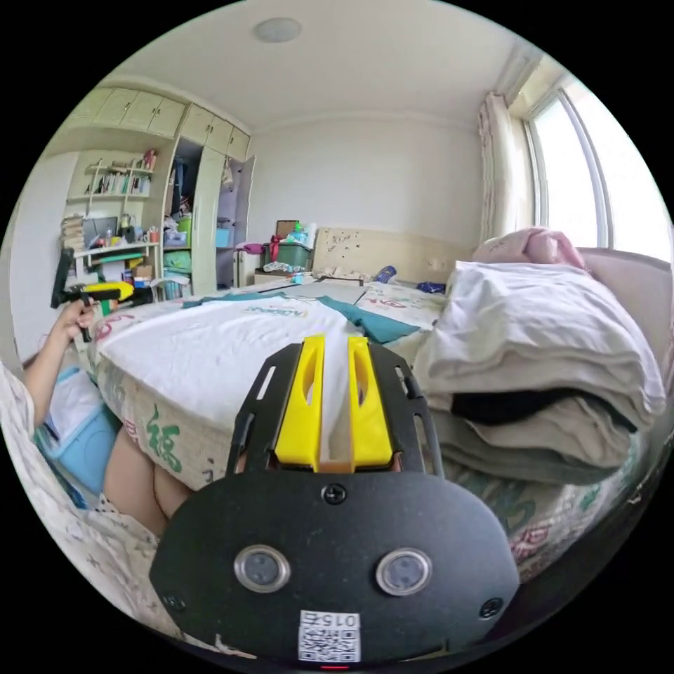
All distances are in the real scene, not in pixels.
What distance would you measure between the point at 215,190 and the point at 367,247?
299.3 cm

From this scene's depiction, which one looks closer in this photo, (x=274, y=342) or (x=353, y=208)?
(x=274, y=342)

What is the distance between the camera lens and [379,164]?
2.372 meters

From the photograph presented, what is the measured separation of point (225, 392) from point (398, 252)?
3050mm

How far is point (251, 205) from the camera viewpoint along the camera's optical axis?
10.202 feet

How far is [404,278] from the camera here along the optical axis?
277.9cm

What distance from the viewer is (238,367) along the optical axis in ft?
1.042

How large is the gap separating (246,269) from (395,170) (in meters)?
2.922

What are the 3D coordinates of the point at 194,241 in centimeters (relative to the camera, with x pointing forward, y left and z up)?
(258.3, 243.5, 167.3)

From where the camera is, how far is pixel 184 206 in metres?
2.292

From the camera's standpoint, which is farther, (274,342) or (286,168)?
(286,168)

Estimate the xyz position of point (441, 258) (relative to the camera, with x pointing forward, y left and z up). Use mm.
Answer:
(2588, -1577, 1244)

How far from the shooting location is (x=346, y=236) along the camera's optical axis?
289.1 centimetres

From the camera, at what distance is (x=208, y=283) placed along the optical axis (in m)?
3.168

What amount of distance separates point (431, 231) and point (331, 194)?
1711 millimetres

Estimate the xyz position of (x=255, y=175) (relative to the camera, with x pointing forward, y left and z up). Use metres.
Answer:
(2.877, 1.618, 3.231)

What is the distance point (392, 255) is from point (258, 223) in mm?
2555

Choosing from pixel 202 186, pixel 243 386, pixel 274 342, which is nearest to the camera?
pixel 243 386

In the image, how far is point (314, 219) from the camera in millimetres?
2953

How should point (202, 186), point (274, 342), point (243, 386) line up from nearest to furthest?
point (243, 386) → point (274, 342) → point (202, 186)

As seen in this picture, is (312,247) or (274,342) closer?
(274,342)

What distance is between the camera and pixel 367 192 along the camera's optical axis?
8.523ft

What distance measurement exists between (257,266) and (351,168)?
90.56 inches
